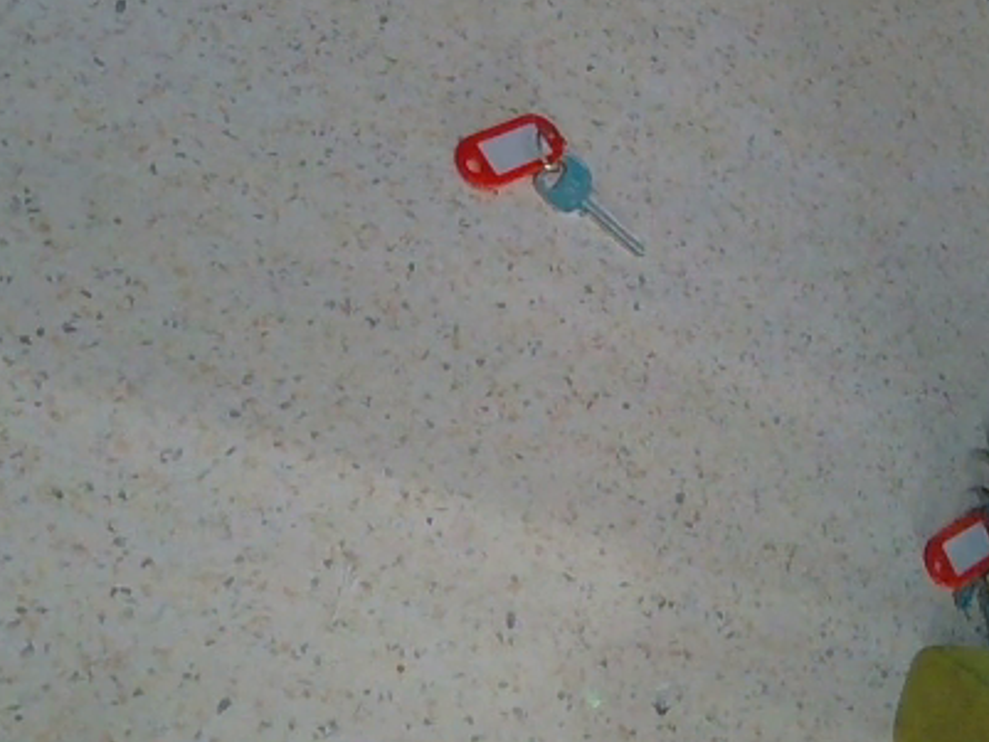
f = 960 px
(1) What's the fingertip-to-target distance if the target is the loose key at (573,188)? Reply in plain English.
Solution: The Euclidean distance from the gripper fingertips to the loose key at (573,188) is 29.5 centimetres.
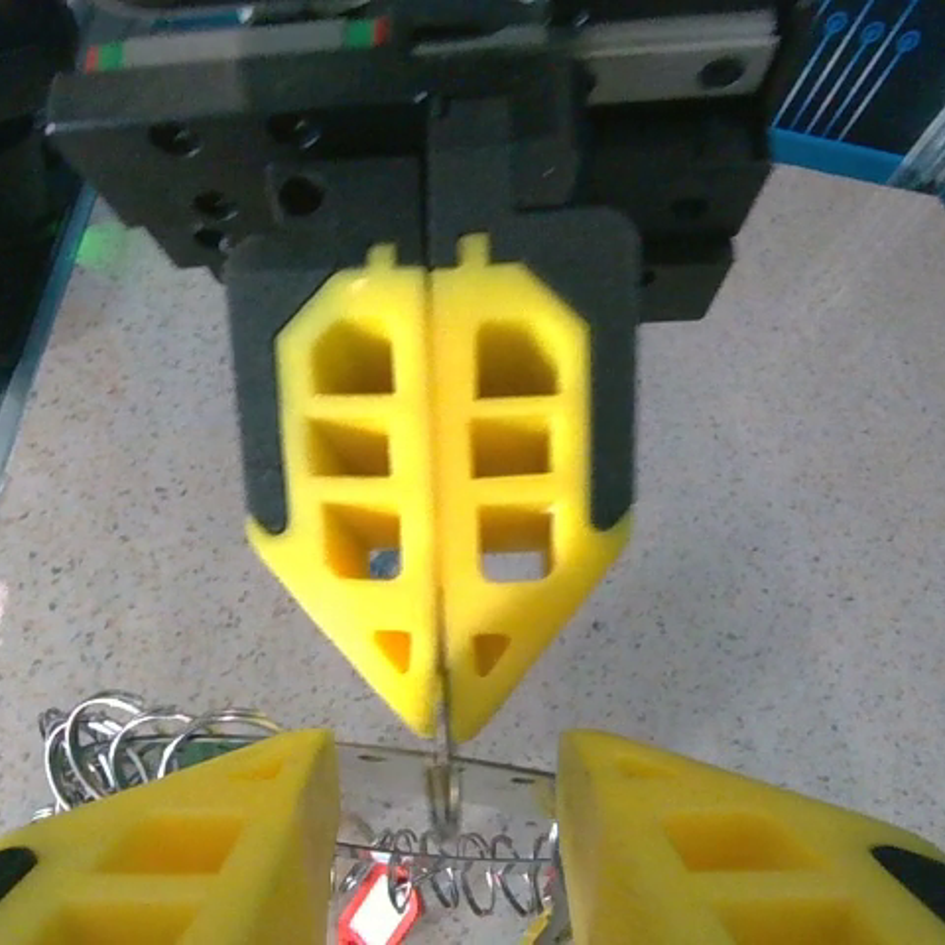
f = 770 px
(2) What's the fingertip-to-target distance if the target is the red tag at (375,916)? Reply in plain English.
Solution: The Euclidean distance from the gripper fingertips to the red tag at (375,916) is 21.8 centimetres.
